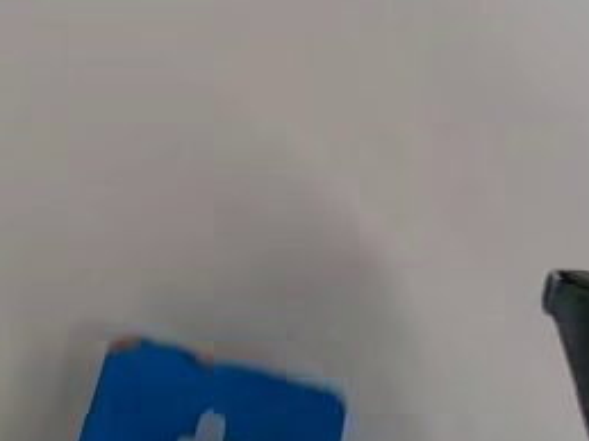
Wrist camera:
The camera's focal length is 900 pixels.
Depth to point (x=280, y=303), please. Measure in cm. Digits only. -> 12.6
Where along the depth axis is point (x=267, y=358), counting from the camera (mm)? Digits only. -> 122
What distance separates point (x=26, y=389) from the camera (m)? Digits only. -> 0.115
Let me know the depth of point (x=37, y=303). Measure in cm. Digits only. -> 12.1
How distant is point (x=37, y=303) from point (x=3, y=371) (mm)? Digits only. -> 11
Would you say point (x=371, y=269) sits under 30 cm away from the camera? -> Yes.
